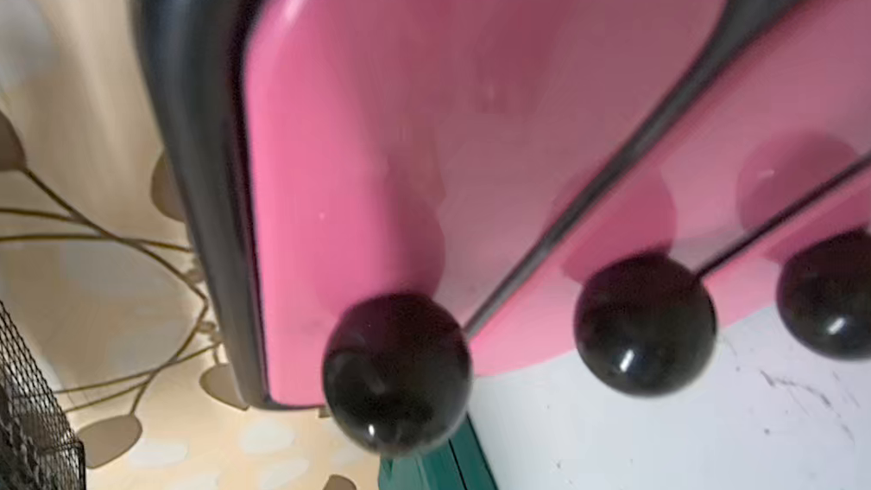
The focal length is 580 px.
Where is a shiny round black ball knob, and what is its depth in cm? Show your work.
Pixel: (395, 375)
Endpoints: (369, 300), (424, 449)
Span in the image = sqrt((424 - 369)^2 + (449 - 300)^2) = 159 px
Physical span: about 2.8 cm
Distance from the camera = focal length * physical span / span in the image = 580 * 2.8 / 159 = 10.2 cm
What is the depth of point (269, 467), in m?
0.71
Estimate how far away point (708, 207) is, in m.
0.11
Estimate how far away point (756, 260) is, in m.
0.14
